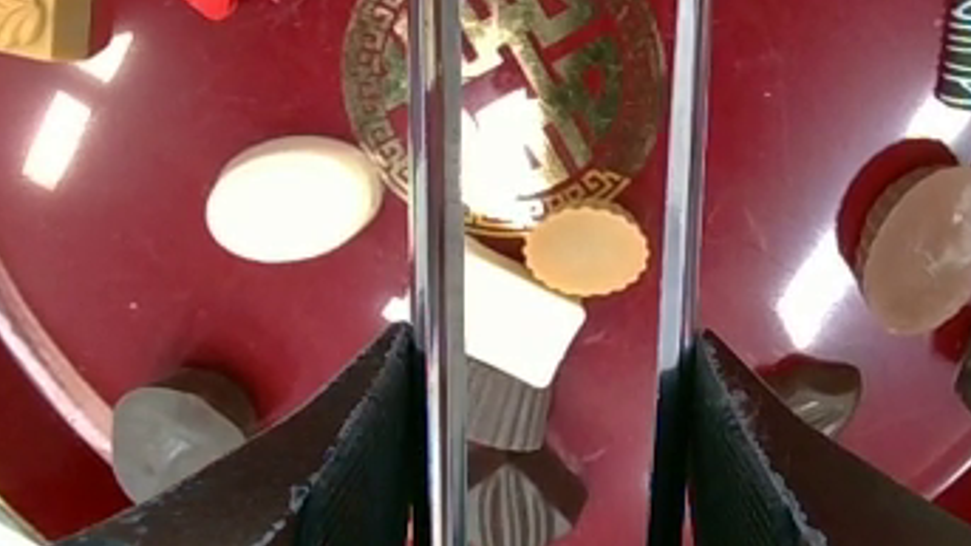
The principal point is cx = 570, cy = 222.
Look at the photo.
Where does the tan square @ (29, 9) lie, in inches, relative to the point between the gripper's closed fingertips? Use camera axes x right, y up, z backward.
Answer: (-4.3, 2.4, -3.1)
